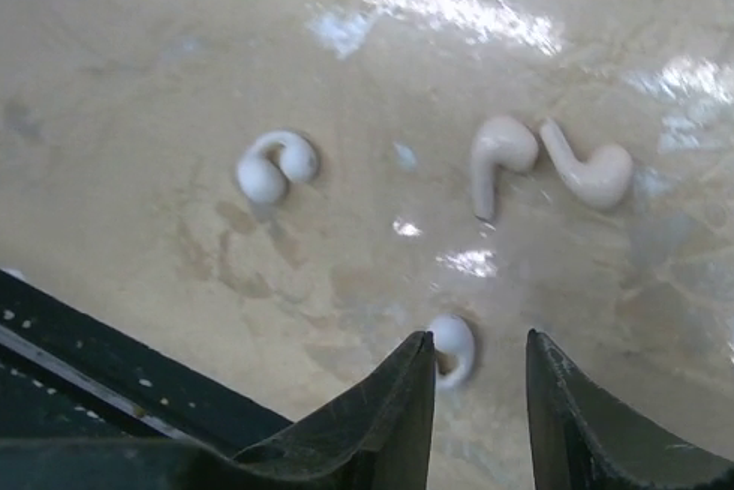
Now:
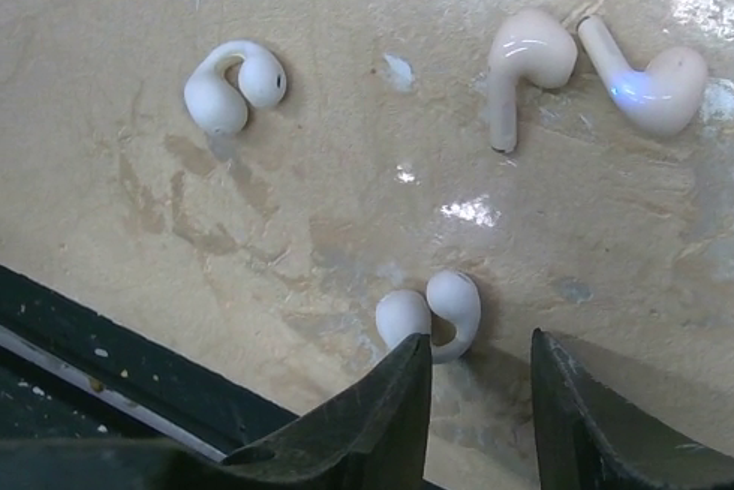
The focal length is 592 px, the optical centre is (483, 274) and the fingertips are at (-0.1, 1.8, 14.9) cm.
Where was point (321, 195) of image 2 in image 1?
[341, 251]
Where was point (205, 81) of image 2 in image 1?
[253, 160]
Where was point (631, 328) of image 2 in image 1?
[585, 358]
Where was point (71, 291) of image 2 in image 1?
[127, 328]
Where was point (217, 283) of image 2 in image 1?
[252, 322]
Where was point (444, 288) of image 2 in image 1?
[438, 325]
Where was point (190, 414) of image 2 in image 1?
[220, 436]
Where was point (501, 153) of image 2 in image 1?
[482, 220]
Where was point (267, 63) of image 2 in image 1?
[302, 148]
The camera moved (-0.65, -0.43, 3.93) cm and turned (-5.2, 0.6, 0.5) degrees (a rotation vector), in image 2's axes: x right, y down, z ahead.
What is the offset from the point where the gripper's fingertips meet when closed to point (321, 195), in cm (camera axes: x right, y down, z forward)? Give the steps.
In image 1: (341, 251)
Lens distortion: small
Corrected for the turn = (341, 251) rotated by (5.2, -0.6, -0.5) degrees = (333, 198)
Shift in x = 333 - 321 = 12 px
Pixels from centre = 333 - 483 = -150 px
Depth = (focal length * move right - pixels from centre * move ahead) / shift = (592 * (-0.65) - (-150) * 3.93) / 12 = (-384.8 - (-589.5)) / 12 = 204.7 / 12 = 17.1 cm
Right of the camera = (x - centre x) * depth / focal length = (321 - 483) * 17.1 / 592 = -4.7 cm
Down from the camera = (y - centre y) * depth / focal length = (195 - 274) * 17.1 / 592 = -2.3 cm
Offset = (right, down, depth) - fingertips = (-4.7, -2.3, 17.1) - (-0.1, 1.8, 14.9) = (-4.6, -4.1, 2.2) cm
If I closed now, would that point be between the fingertips? no
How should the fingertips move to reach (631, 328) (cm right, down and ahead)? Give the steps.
In image 1: (585, 358)
Lens distortion: small
Corrected for the turn = (585, 358) rotated by (5.2, -0.6, -0.5) degrees = (578, 303)
Shift in x = 578 - 631 = -53 px
Pixels from centre = 578 - 483 = 95 px
Depth = (focal length * move right - pixels from centre * move ahead) / shift = (592 * (-0.65) - 95 * 3.93) / (-53) = (-384.8 - 373.35) / (-53) = -758.15 / (-53) = 14.3 cm
Right of the camera = (x - centre x) * depth / focal length = (631 - 483) * 14.3 / 592 = 3.6 cm
Down from the camera = (y - centre y) * depth / focal length = (328 - 274) * 14.3 / 592 = 1.3 cm
Offset = (right, down, depth) - fingertips = (3.6, 1.3, 14.3) - (-0.1, 1.8, 14.9) = (3.7, -0.5, -0.6) cm
If I closed now, would that point be between the fingertips? maybe
